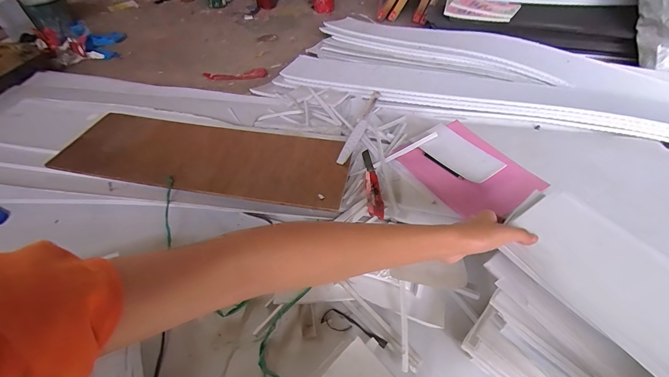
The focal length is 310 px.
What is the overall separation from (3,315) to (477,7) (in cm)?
174.7

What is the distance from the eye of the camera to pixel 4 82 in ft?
3.321

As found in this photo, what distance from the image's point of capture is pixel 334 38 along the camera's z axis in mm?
1328

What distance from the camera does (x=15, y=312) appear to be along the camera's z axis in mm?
144

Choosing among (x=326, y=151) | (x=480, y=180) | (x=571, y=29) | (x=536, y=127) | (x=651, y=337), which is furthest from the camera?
(x=571, y=29)

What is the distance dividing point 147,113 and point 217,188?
404 millimetres

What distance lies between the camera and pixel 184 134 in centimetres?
81.5

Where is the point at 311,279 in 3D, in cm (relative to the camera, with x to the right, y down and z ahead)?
(-2.0, 7.9, 26.7)

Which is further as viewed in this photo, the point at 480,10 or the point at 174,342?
the point at 480,10

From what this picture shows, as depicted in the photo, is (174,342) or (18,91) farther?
(18,91)

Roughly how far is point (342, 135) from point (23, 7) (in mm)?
1647

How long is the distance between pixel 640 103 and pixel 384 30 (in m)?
0.931

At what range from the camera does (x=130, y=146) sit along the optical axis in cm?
76.3

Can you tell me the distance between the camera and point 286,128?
86.8 centimetres

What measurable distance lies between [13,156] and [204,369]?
29.17 inches

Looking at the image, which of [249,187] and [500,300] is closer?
[500,300]

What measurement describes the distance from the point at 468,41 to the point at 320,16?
0.850 meters

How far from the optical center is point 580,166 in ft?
2.643

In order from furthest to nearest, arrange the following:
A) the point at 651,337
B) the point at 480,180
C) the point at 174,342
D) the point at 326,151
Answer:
the point at 326,151, the point at 480,180, the point at 174,342, the point at 651,337

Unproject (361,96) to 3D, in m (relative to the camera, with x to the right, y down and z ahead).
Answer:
(0.091, -0.311, 1.041)

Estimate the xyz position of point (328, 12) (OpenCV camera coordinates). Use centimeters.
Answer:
(-3.4, -98.3, 170.9)

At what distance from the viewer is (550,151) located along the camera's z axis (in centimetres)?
84.6

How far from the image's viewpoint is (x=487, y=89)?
107.5cm
